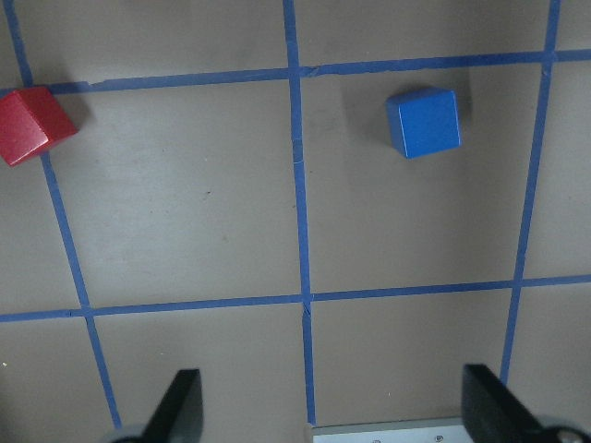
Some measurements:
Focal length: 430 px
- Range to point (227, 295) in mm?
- 478 millimetres, roughly.
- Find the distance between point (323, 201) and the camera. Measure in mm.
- 442 millimetres.
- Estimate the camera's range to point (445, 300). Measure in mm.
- It's 487 millimetres away.
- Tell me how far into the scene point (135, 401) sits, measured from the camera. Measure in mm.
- 526 millimetres from the camera.
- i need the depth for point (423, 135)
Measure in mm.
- Close to 370 millimetres.
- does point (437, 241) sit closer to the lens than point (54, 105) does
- No
